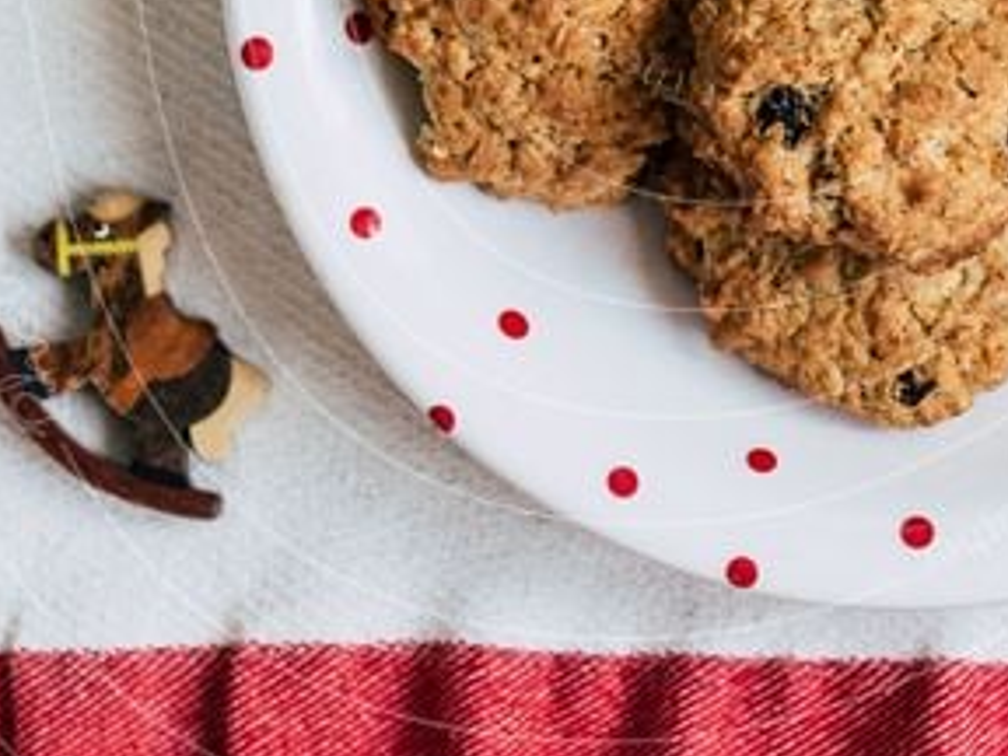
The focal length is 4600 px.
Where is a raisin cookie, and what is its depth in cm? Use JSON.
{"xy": [894, 306], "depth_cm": 81.7}
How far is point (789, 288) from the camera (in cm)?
82.3
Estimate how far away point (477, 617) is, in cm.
88.1
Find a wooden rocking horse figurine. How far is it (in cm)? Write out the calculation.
Pixel: (127, 358)
Edges: (78, 211), (180, 512)
Size in pixels = √((180 - 78)² + (512 - 211)²) = 318 px
Physical size ≈ 6.1 cm
Depth = focal length × physical size / size in pixels = 4600 × 6.1 / 318 = 88.2 cm
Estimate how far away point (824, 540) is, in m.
0.831
